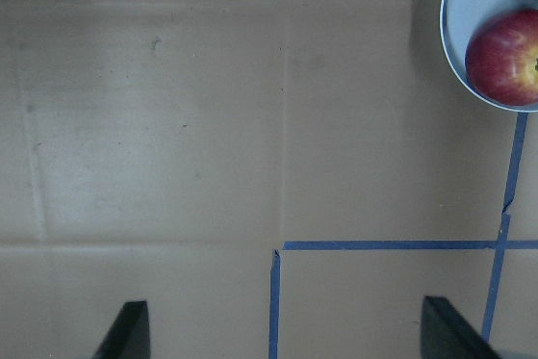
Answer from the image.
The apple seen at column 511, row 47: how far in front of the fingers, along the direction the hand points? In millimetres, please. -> approx. 199 millimeters
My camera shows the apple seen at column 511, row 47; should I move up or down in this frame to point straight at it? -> up
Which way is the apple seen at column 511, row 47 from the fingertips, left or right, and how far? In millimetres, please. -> 193 millimeters right
